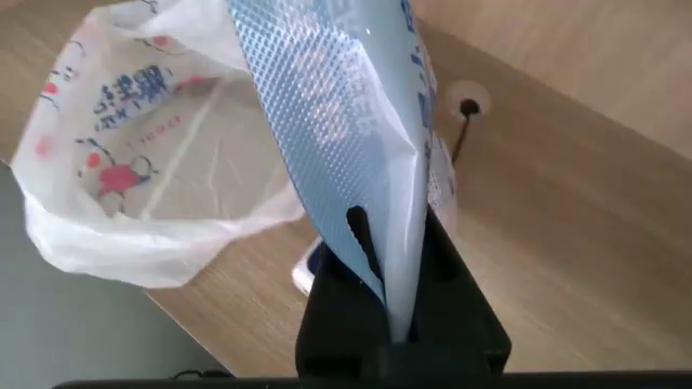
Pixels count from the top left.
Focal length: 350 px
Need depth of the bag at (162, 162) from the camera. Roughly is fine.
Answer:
Depth: 0.41 m.
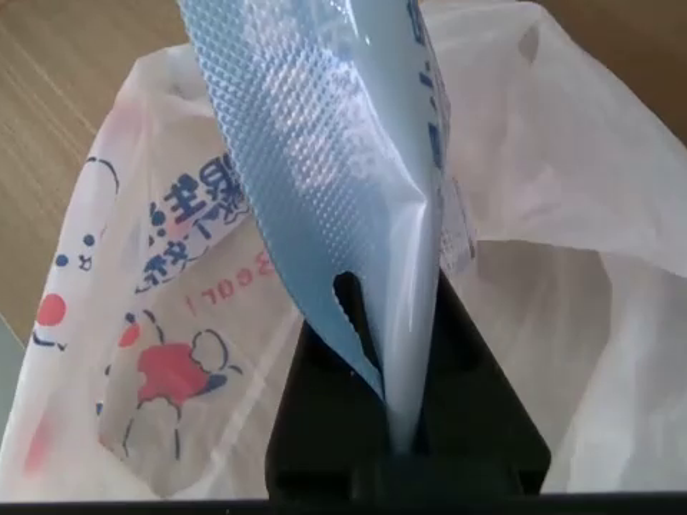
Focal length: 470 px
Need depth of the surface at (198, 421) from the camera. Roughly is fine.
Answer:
Depth: 0.27 m.
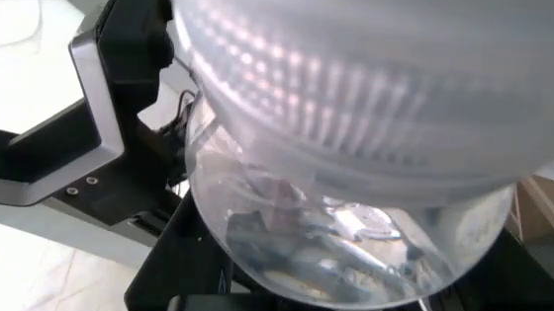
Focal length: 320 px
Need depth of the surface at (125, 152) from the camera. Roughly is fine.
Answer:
Depth: 0.21 m.
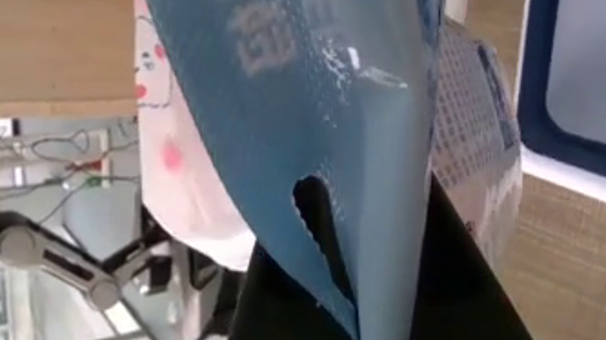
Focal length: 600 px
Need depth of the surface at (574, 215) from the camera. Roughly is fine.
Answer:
Depth: 0.29 m.
